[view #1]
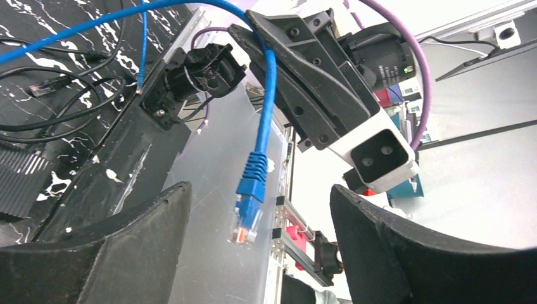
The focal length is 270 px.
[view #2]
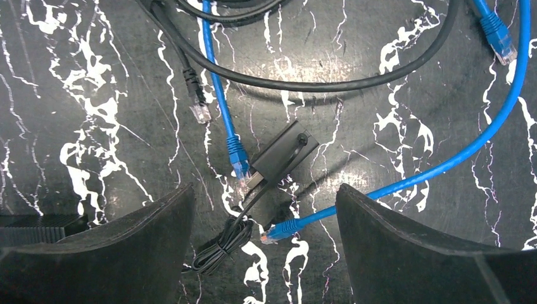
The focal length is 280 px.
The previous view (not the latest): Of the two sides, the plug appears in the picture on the left.
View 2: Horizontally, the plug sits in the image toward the right.
